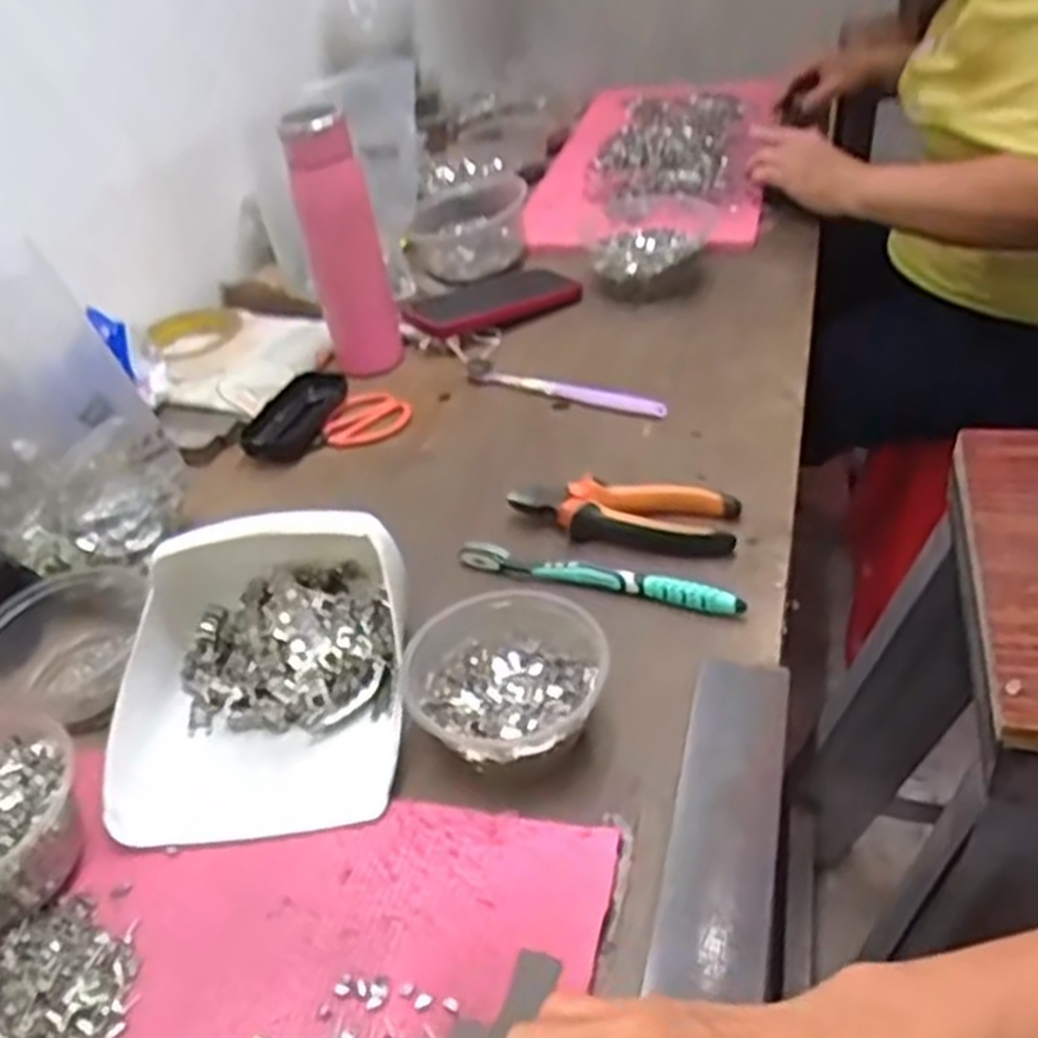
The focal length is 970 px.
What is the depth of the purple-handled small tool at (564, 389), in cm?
80.4
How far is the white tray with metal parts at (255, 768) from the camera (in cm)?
53.0
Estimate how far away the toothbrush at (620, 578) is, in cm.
60.7
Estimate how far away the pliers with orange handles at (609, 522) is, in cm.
65.1
